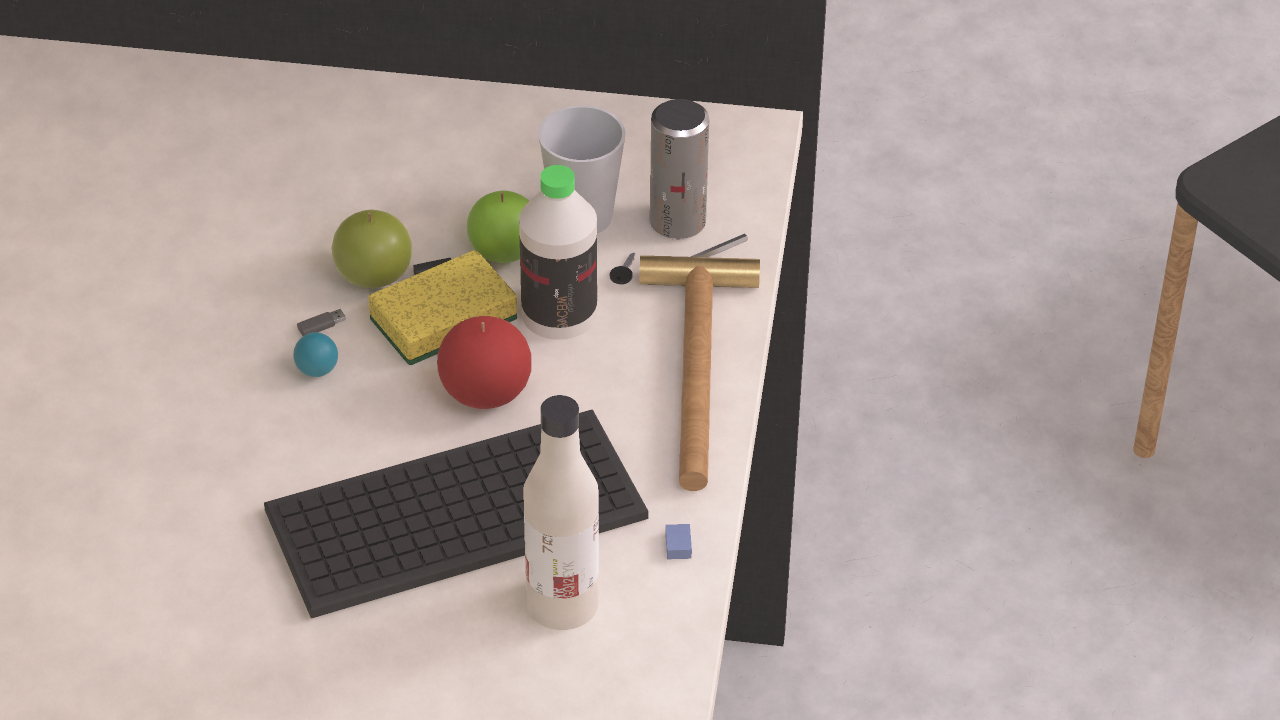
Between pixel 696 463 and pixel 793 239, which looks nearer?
pixel 696 463

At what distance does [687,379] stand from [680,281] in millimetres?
137

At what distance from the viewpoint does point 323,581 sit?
250.7cm

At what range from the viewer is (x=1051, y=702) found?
142.70 inches

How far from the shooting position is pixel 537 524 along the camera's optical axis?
241.2 cm

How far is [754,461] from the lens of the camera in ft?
11.351

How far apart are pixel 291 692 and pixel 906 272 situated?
6.136 feet

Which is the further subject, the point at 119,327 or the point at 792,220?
the point at 792,220

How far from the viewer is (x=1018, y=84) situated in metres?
4.444

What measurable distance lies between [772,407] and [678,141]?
709mm

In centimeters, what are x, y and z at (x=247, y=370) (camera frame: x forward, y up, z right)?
(270.5, -0.9, -35.1)

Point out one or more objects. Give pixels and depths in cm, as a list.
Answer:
- block (678, 541): 254.9 cm
- bottle (558, 258): 266.5 cm

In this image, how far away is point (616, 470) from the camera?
259.9cm

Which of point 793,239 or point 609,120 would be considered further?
point 793,239

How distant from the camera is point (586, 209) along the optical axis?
2.668 m

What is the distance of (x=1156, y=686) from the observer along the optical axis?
3643 mm

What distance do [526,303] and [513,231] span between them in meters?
0.078

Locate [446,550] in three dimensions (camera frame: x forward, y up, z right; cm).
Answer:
(253.3, -16.0, -16.2)
